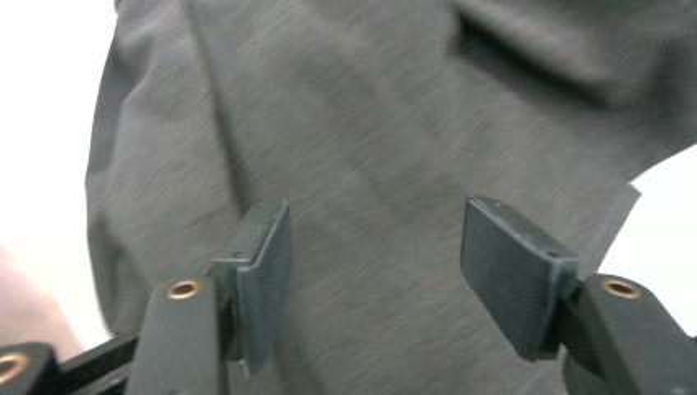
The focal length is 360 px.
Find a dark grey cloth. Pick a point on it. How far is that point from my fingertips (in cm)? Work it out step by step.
Where the fingertips would meet: at (378, 221), depth ≈ 11.4 cm
Dark grey cloth: at (370, 109), depth ≈ 24.2 cm
Ahead = object depth - fingertip depth = 24.2 - 11.4 = 12.8 cm
Right of the fingertips ≈ 0.6 cm
Down from the fingertips ≈ -6.7 cm
Straight-line distance = sqrt(ahead^2 + right^2 + down^2) = sqrt(12.8^2 + 0.6^2 + (-6.7)^2) = 14.5 cm
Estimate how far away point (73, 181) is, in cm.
21.0
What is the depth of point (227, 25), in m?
0.26
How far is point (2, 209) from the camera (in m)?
0.20
